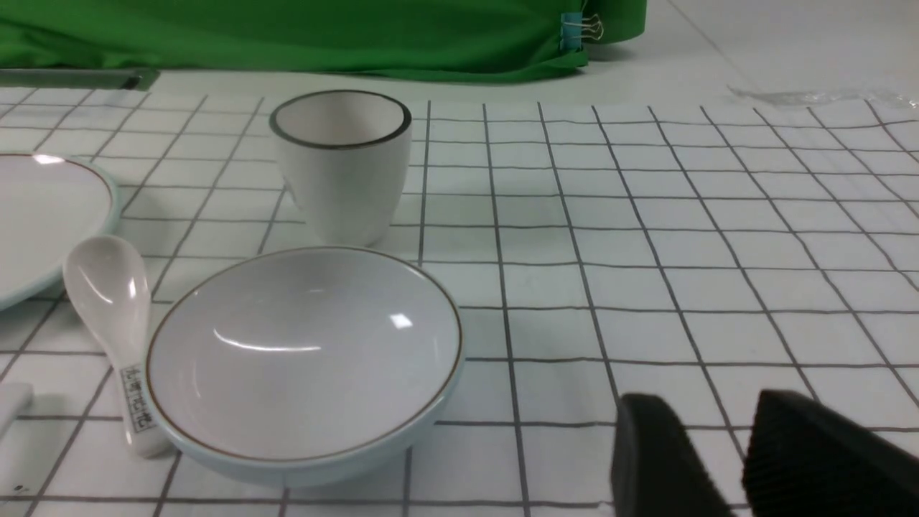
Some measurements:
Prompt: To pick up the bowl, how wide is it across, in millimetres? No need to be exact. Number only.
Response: 124

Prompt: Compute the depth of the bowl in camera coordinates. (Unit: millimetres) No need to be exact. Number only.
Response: 323

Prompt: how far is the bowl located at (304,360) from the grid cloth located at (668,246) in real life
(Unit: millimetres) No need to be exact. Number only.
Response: 235

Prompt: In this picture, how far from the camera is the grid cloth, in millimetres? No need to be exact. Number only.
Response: 414

